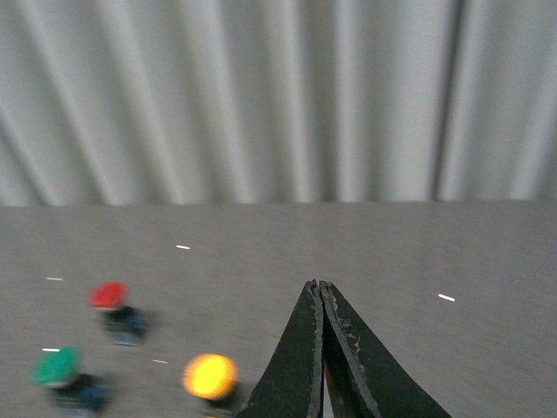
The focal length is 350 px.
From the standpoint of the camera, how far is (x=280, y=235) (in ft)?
1.940

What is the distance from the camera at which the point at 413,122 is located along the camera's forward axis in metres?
0.577

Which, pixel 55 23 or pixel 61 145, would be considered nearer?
pixel 55 23

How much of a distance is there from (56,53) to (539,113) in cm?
78.7

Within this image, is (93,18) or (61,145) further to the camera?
(61,145)

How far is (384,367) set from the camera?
6.5 centimetres

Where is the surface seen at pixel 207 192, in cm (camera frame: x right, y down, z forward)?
(-14.6, -3.4, 72.1)

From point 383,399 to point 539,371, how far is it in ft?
1.303

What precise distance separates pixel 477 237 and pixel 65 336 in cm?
60.3

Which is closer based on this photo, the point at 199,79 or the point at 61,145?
the point at 199,79

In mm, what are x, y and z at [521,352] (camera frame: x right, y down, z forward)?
(257, 152, 363)

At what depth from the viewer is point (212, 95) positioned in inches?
24.34

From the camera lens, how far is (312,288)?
0.092 metres

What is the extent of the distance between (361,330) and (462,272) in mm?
463

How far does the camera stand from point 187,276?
1.721 ft

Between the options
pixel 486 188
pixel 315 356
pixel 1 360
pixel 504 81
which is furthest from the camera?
pixel 486 188

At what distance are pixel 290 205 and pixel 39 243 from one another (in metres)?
0.478

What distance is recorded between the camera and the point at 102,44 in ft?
1.934

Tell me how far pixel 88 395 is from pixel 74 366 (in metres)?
0.037

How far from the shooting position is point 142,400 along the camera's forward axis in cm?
35.8

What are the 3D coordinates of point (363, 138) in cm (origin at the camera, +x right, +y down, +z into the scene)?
(14.6, -12.1, 60.4)

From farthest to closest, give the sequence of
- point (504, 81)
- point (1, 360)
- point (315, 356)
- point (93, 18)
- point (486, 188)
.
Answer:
point (486, 188) → point (93, 18) → point (504, 81) → point (1, 360) → point (315, 356)

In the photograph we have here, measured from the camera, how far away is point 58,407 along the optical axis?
358mm
